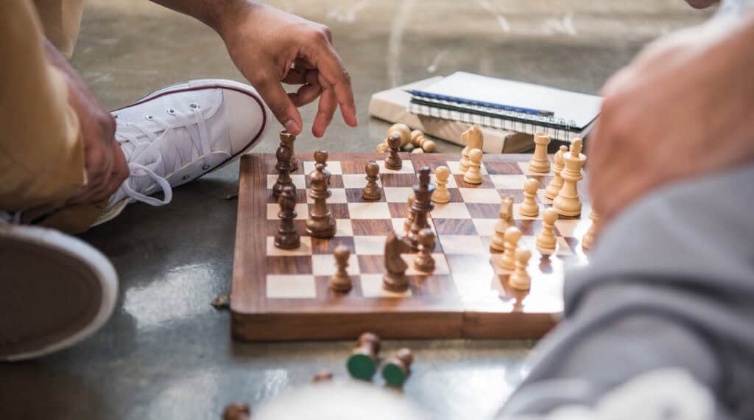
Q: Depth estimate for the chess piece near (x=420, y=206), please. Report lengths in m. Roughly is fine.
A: From the viewpoint of this photo, the chess piece near (x=420, y=206) is 0.98 meters away.
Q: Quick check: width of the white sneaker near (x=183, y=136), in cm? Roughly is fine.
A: The breadth of the white sneaker near (x=183, y=136) is about 9 centimeters.
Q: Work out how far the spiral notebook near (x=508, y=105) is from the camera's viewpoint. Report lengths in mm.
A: The range from the camera to the spiral notebook near (x=508, y=105) is 1254 millimeters.
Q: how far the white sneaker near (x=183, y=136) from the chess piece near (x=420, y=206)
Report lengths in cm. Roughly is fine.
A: The estimated distance from the chess piece near (x=420, y=206) to the white sneaker near (x=183, y=136) is 26 centimeters.
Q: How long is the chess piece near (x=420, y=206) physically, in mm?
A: Physically, the chess piece near (x=420, y=206) is about 67 millimeters in length.
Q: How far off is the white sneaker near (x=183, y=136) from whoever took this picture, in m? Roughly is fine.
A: The white sneaker near (x=183, y=136) has a depth from the camera of 1.12 meters.
